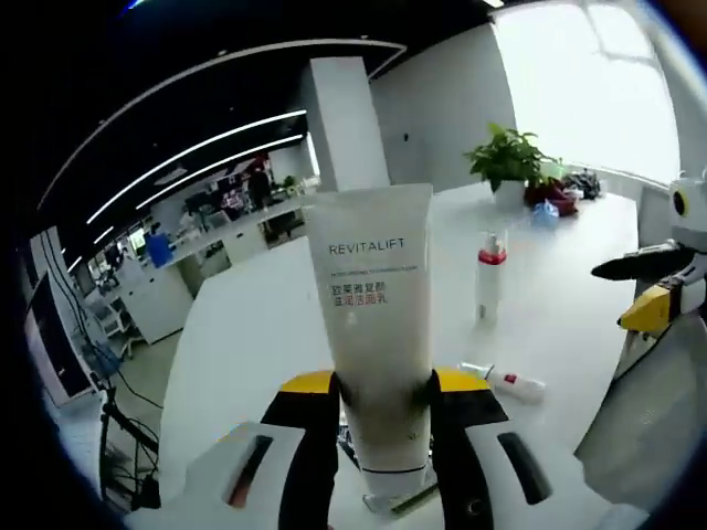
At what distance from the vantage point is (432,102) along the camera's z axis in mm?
2266

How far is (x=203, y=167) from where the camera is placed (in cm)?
382.4

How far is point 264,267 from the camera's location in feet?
2.78

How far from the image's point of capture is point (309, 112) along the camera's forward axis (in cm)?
240.5

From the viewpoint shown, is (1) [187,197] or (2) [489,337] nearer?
(2) [489,337]

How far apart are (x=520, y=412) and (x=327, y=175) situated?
300.0 centimetres

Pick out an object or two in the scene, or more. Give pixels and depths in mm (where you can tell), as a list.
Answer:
- small clear bottle (504,380)
- white table (253,342): 446 mm
- pump bottle (489,276): 311 mm
- white REVITALIFT tube (370,287): 91 mm
- potted plant (508,159): 735 mm

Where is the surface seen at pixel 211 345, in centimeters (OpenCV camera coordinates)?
(-41.6, 18.4, 45.8)

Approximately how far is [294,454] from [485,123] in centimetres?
270.4

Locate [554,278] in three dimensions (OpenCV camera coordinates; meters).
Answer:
(0.396, 0.016, 0.413)

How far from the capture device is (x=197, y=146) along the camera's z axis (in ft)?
9.90

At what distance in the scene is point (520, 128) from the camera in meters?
1.60

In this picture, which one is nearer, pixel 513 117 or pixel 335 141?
pixel 513 117

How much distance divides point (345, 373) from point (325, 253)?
0.181 feet

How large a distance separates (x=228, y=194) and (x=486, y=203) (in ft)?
15.86

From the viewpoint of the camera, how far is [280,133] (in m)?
4.44

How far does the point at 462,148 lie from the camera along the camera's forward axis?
231.1cm

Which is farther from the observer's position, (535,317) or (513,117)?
(513,117)
